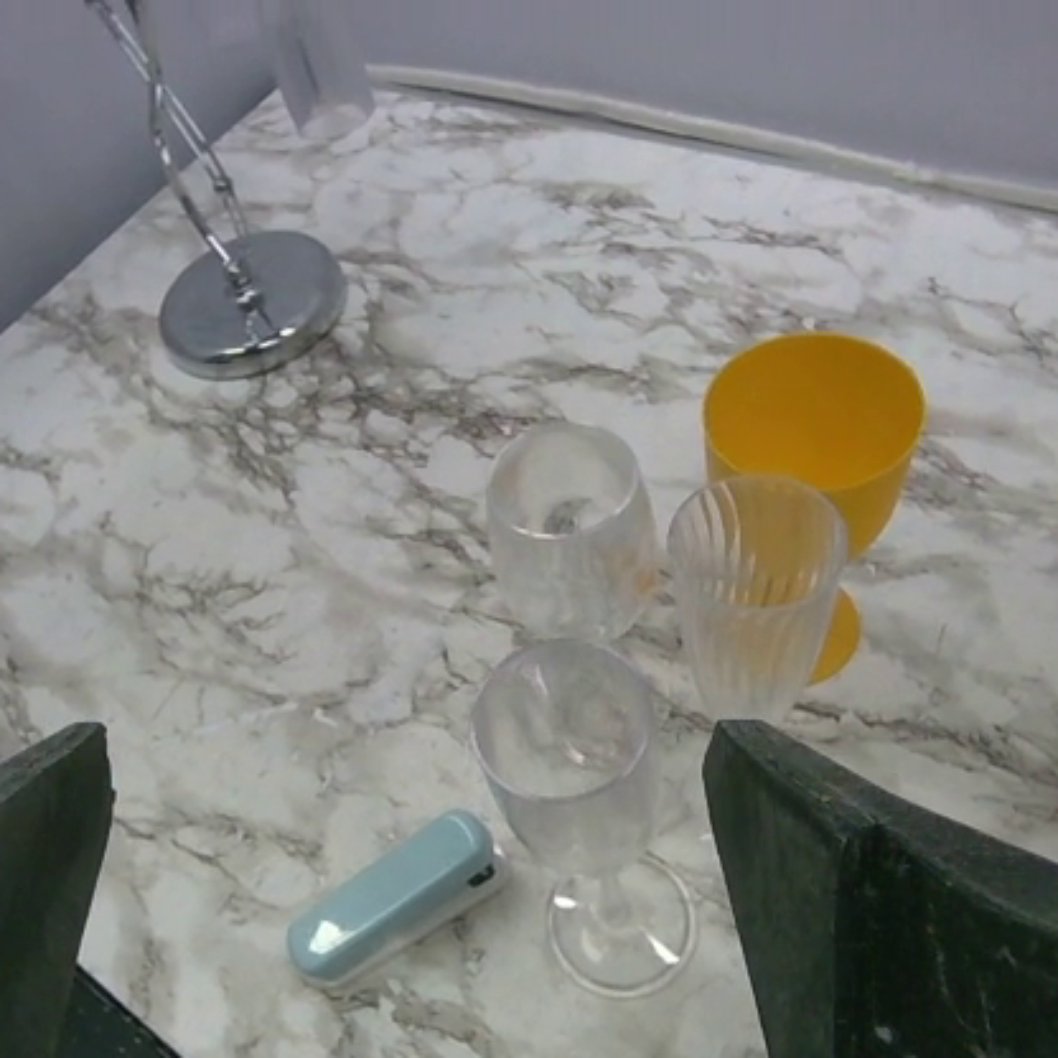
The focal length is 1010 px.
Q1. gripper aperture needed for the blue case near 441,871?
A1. ~4.3 cm

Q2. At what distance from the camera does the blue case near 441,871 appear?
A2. ~44.1 cm

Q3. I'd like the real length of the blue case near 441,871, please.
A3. ~10.3 cm

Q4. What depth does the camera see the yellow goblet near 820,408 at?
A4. ~41.8 cm

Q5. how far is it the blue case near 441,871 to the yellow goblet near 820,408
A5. ~25.6 cm

